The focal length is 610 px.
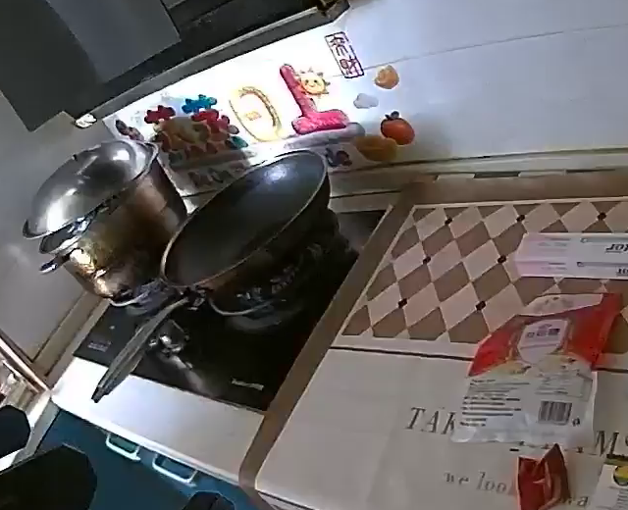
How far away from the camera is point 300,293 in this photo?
0.922 meters

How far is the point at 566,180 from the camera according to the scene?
0.804 meters

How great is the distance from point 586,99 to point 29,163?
3.747ft

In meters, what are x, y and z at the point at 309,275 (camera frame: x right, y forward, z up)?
(-0.007, 0.914, -0.030)

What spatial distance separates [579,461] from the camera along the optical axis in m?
0.493

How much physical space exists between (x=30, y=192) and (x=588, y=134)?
3.748ft

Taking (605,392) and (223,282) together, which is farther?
(223,282)

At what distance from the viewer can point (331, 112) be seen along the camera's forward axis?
39.79 inches

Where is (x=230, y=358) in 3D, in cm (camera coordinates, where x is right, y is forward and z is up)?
(-13.3, 92.6, -15.5)

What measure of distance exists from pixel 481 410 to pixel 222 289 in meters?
0.415

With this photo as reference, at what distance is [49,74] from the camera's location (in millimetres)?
921

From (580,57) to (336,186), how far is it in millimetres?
521

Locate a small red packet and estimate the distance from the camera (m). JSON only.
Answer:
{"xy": [539, 484], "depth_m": 0.497}

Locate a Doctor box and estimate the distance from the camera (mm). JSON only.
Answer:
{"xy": [601, 256], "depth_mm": 662}

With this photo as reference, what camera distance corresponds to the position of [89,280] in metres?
1.142

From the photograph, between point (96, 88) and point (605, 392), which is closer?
point (605, 392)

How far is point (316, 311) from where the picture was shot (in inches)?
35.10

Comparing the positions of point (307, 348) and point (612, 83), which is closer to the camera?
point (612, 83)

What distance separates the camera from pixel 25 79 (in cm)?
94.2
